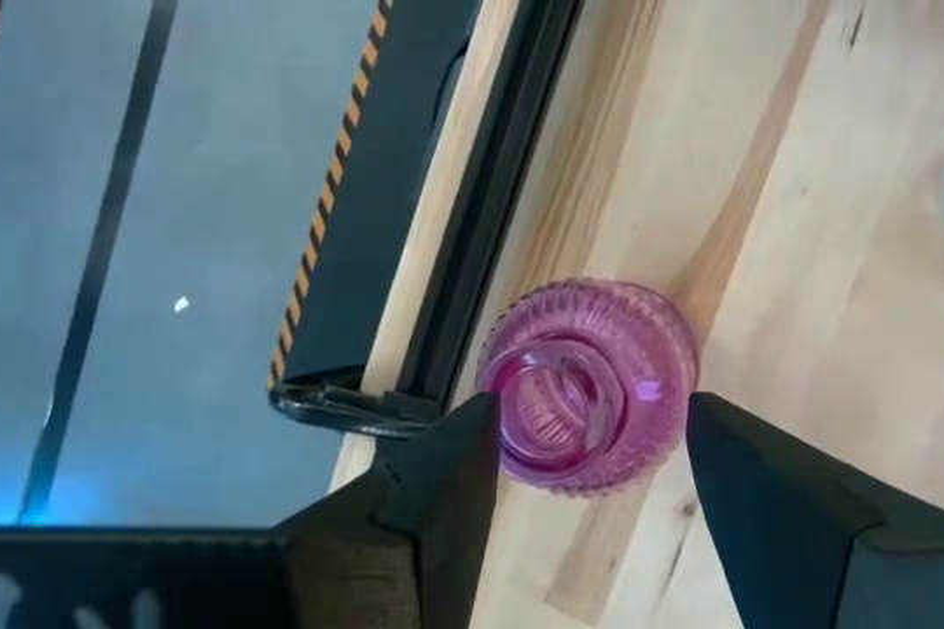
Prompt: How much space is there between your fingertips and the ribbed pink vase at pixel (588, 366) (millimetres)? Reply in plain English.
Response: About 27 millimeters.

